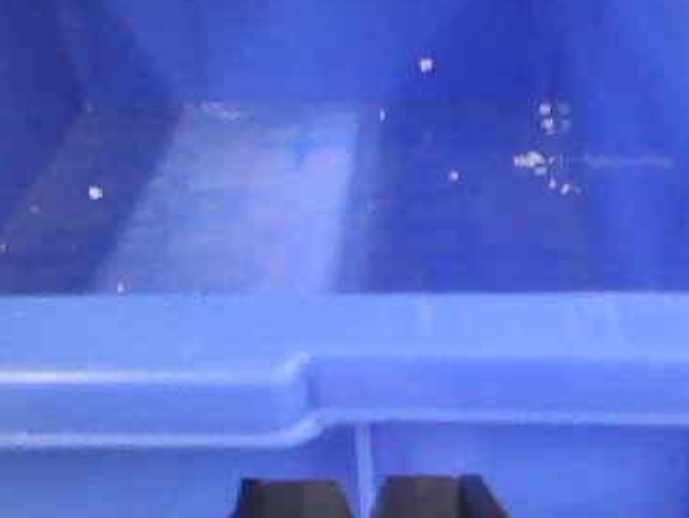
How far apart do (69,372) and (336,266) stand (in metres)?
0.34

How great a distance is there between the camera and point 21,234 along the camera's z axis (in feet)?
1.69

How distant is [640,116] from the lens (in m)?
0.37

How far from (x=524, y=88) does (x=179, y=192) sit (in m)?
0.24

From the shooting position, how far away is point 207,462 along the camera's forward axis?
0.16 m

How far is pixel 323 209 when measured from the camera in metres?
0.52

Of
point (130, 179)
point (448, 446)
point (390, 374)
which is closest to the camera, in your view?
point (390, 374)

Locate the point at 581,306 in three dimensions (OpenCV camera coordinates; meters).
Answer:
(0.038, 0.008, 0.148)

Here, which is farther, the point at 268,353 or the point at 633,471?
the point at 633,471

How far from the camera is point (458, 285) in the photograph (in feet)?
1.49

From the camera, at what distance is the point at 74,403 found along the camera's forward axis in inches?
5.58

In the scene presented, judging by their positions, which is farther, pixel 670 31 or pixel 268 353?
pixel 670 31

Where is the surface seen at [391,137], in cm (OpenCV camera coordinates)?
(3.0, -7.5, 58.4)

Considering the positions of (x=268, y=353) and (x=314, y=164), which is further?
(x=314, y=164)

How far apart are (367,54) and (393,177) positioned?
110 mm

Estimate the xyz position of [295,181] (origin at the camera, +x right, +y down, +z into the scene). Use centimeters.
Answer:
(-2.8, -4.5, 54.6)

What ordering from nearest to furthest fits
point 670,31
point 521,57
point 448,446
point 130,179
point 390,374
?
point 390,374, point 448,446, point 670,31, point 130,179, point 521,57

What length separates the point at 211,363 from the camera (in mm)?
140

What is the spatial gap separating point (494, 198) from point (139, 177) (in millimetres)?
210

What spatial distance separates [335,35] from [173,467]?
478mm

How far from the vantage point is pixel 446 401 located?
14.2 centimetres

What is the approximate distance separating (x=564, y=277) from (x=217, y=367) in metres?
0.34

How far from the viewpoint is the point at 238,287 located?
463 mm
